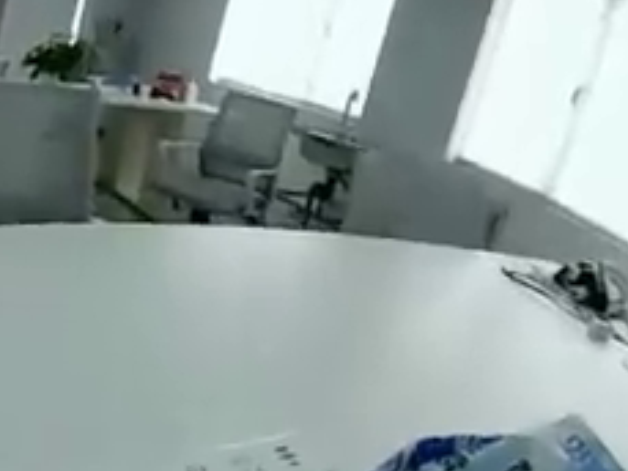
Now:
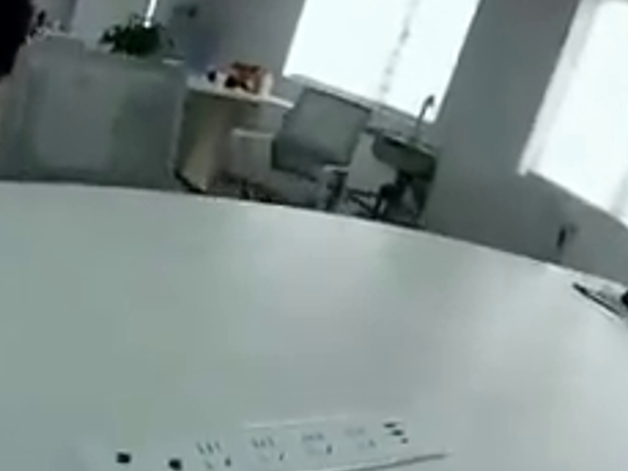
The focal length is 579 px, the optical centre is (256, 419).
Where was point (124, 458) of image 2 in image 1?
out of view
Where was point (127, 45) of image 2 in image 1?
[50, 65]
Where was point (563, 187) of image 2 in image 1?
[492, 171]
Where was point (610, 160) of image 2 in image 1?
[538, 139]
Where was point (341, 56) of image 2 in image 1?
[264, 57]
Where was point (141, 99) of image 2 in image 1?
[61, 125]
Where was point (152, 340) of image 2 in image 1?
[50, 386]
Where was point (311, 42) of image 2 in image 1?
[234, 46]
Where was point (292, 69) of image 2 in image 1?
[217, 74]
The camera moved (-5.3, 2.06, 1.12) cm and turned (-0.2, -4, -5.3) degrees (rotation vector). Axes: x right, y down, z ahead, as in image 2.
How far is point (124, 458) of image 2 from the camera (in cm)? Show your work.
Same point in image 1: out of view, so can't triangulate
Depth by eye ≈ 35.8 cm
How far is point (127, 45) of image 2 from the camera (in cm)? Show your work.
Same point in image 1: (50, 65)
Lens distortion: too large to triangulate
Depth by eye ≈ 282.2 cm
